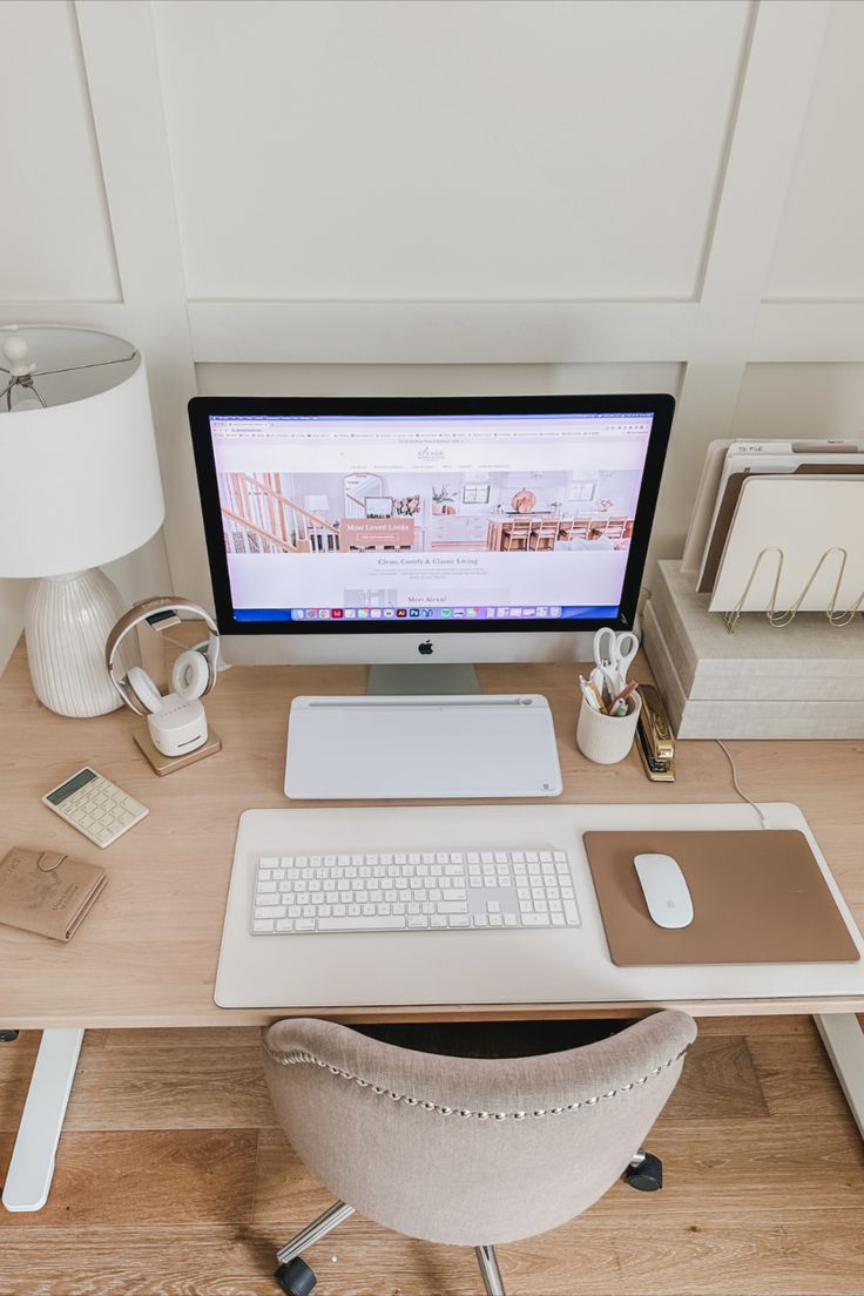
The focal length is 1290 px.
<question>Any idea how far the monitor aluminum stand at column 423, row 680 is from the white over-ear headphone at column 186, row 680? I need it in feet.</question>
<answer>1.1 feet</answer>
<question>Where along the depth axis is the headphone headband at column 142, row 615, counting from the camera? I need it in feet.</question>
<answer>5.7 feet</answer>
<question>How far away does the white calculator sit from the point where this was shot? I need it in feet.</question>
<answer>5.7 feet</answer>
<question>How far is the headphone headband at column 142, row 615 located from the white keyboard at column 414, row 892? I need it in feet.</question>
<answer>1.7 feet</answer>
